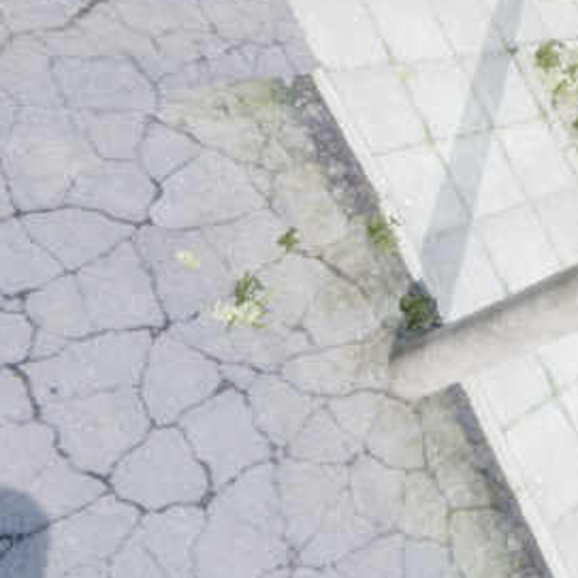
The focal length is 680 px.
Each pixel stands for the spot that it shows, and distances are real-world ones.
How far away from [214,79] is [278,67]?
2.32ft

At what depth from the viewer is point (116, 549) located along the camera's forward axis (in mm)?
4963

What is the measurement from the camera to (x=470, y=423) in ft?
20.6

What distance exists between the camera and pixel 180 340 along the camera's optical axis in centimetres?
549

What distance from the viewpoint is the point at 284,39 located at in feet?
22.6

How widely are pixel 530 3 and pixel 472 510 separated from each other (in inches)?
270

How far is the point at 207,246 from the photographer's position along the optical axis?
5.87 metres

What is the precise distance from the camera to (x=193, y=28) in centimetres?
651

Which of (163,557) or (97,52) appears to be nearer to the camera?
(163,557)

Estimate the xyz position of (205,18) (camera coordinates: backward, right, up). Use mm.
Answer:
(-6604, -748, 2589)

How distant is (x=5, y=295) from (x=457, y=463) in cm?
382

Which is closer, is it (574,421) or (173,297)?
(173,297)

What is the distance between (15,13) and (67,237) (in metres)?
1.96

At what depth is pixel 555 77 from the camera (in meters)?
8.21

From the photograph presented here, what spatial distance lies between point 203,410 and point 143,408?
1.38ft

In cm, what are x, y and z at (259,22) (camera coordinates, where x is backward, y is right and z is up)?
(-684, -27, 268)

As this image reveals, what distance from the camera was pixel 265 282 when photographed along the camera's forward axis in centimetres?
596

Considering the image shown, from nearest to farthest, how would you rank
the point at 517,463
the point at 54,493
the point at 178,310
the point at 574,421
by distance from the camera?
the point at 54,493, the point at 178,310, the point at 517,463, the point at 574,421

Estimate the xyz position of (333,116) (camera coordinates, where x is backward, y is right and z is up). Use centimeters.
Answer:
(-681, 47, 175)

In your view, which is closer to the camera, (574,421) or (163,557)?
(163,557)

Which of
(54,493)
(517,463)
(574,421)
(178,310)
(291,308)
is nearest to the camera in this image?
(54,493)

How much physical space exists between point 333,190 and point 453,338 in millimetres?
2043

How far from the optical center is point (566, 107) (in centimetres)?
842
